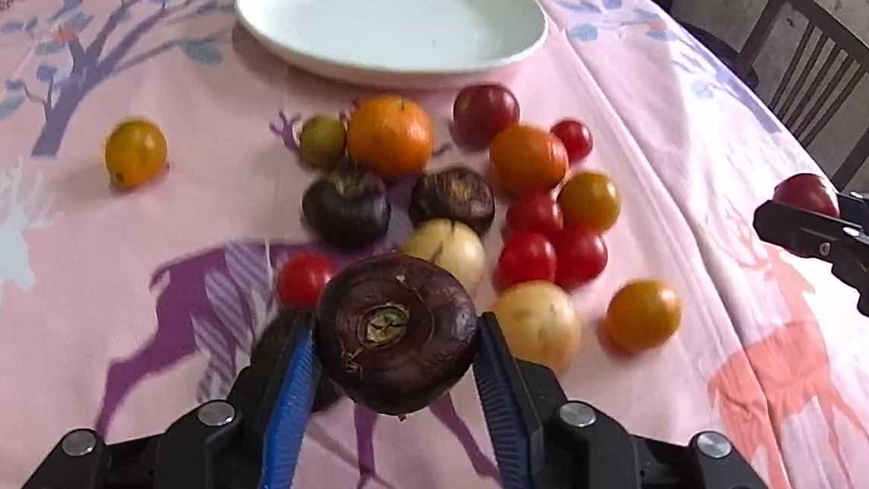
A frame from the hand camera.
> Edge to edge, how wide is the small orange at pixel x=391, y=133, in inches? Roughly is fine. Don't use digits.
two inches
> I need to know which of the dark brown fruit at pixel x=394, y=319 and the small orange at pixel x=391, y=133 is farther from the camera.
the small orange
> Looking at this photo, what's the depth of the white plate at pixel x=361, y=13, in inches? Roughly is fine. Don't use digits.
fifteen inches
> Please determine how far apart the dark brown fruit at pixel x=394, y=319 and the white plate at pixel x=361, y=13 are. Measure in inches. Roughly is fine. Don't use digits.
thirteen inches
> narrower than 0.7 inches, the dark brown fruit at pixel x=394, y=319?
no
